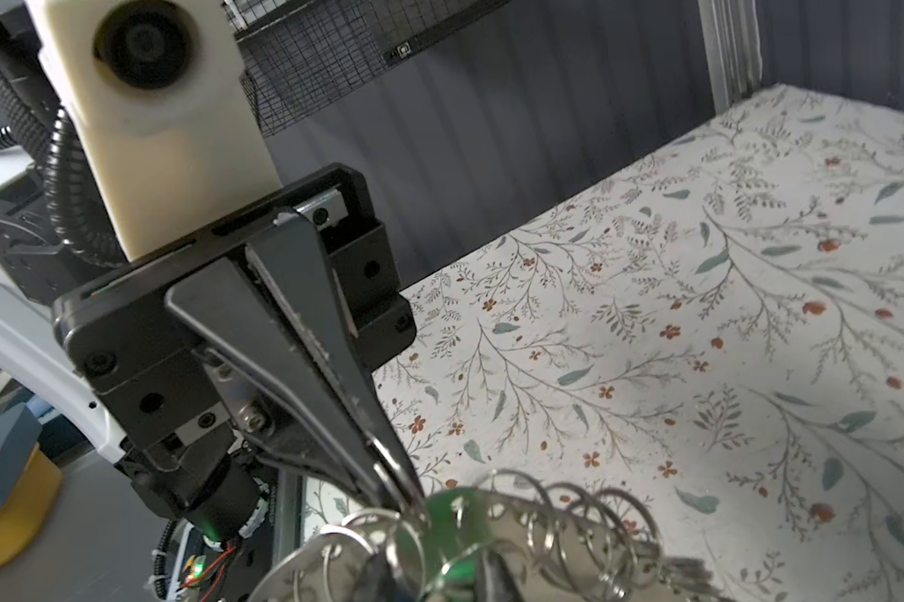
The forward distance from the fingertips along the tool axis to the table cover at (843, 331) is 0.260 metres.
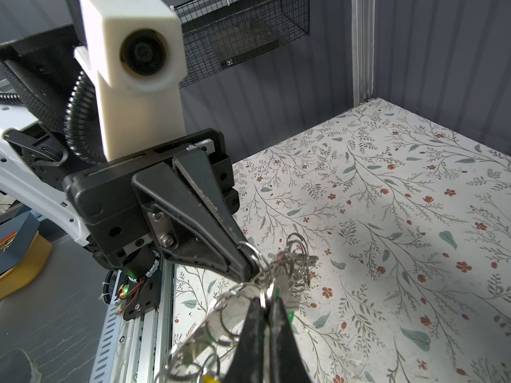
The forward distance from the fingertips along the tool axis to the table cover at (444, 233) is 0.221 metres.
